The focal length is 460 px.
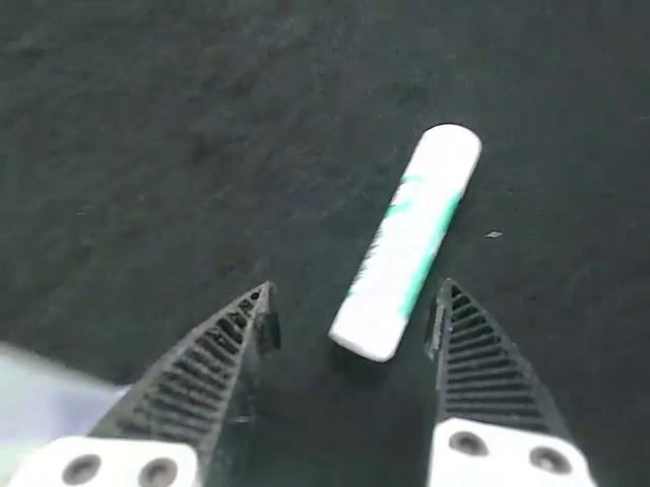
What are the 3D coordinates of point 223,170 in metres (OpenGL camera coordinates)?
(-0.040, 0.028, -0.193)

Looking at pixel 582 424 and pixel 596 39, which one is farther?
pixel 596 39

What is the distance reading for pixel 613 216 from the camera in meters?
0.193

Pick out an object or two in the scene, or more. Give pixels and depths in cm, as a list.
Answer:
- glue stick [406,245]: 16.1 cm
- table [153,122]: 20.0 cm

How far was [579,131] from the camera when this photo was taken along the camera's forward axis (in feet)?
0.680

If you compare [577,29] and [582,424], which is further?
[577,29]

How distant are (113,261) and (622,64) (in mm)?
248

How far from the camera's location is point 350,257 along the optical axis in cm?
18.3

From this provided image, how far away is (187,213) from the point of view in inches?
7.33

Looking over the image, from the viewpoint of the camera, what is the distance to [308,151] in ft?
0.650

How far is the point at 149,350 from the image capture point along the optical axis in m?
0.167

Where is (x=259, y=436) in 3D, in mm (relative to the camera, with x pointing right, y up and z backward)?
(-21, -68, -159)

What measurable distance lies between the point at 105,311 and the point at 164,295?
0.022 meters

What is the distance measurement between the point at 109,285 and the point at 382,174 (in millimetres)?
117

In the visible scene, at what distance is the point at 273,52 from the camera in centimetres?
21.5

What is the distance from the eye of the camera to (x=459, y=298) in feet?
0.405

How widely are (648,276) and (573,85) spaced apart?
93 mm
